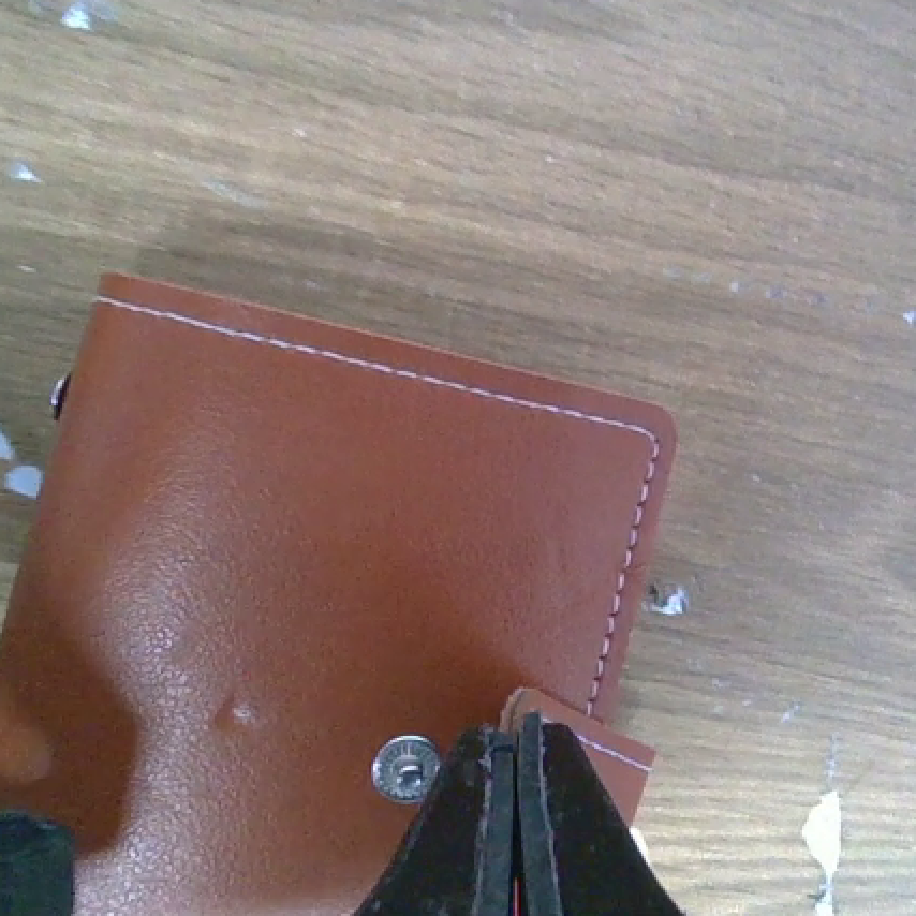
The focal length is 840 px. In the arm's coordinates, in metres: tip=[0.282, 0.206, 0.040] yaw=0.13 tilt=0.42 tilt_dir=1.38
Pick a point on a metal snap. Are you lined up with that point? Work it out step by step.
Metal snap: pixel (402, 769)
Going straight down, the gripper lands at: (488, 696)
Offset right in the picture ~ -0.012 m
Offset up in the picture ~ -0.001 m
Picture right, in the arm's axes = (cos(yaw), sin(yaw)) = (cos(0.13), sin(0.13)) = (0.992, 0.130)
Picture up, in the arm's axes = (-sin(yaw), cos(yaw)) = (-0.130, 0.992)
Move = offset right * picture right + offset up * picture up = -0.012 * (0.992, 0.130) + (-0.001) * (-0.130, 0.992) = (-0.012, -0.003) m
Target = tip + move = (0.282, 0.206) + (-0.012, -0.003) = (0.270, 0.203) m
Distance to move = sqrt((-0.012)**2 + (-0.003)**2) = 0.012 m
Lined up (within 0.02 m)? 0.012 < 0.02, so yes
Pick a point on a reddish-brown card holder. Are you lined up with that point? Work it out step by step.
Reddish-brown card holder: pixel (318, 548)
Going straight down, the gripper lands at: (488, 696)
Offset right in the picture ~ -0.021 m
Offset up in the picture ~ 0.026 m
Picture right, in the arm's axes = (cos(yaw), sin(yaw)) = (cos(0.13), sin(0.13)) = (0.992, 0.130)
Picture up, in the arm's axes = (-sin(yaw), cos(yaw)) = (-0.130, 0.992)
Move = offset right * picture right + offset up * picture up = -0.021 * (0.992, 0.130) + 0.026 * (-0.130, 0.992) = (-0.024, 0.023) m
Target = tip + move = (0.282, 0.206) + (-0.024, 0.023) = (0.258, 0.229) m
Distance to move = sqrt((-0.024)**2 + 0.023**2) = 0.033 m
Lined up (within 0.02 m)? 0.033 >= 0.02, so no
